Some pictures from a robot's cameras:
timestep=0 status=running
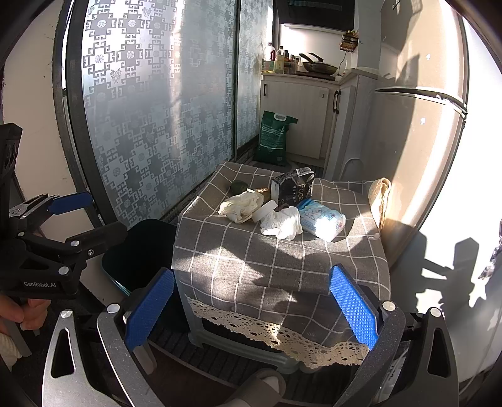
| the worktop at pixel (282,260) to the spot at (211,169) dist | 91.2 cm |
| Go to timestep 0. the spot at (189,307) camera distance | 33.2 cm |
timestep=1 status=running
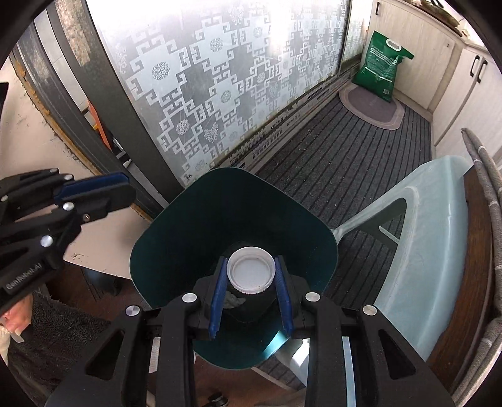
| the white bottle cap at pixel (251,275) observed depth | 11.5 cm |
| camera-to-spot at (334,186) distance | 57.5 cm |
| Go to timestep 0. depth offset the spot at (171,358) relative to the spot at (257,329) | 19.6 cm |
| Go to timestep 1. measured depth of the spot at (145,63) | 16.9 cm |
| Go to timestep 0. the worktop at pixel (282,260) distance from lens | 20.6 cm |
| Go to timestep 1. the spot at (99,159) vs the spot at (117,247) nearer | the spot at (99,159) |
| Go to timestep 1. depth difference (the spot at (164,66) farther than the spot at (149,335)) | 13.4 cm |
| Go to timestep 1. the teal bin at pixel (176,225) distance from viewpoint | 28.0 cm |
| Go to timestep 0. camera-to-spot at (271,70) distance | 121.2 cm |
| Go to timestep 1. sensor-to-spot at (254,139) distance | 51.3 cm |
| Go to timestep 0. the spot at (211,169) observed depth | 103.5 cm |
